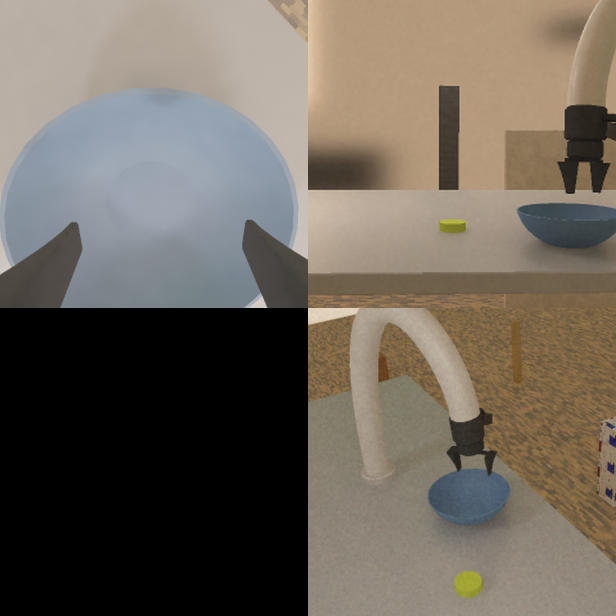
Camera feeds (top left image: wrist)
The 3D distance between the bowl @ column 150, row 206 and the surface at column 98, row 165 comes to 56 mm.
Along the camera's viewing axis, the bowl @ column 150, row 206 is 190 mm out.
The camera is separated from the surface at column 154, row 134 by 164 mm.
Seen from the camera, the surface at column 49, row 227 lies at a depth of 164 mm.
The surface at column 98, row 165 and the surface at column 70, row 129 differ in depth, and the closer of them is the surface at column 70, row 129.
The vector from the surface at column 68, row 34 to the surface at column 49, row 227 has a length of 134 mm.
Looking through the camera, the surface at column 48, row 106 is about 170 mm away.
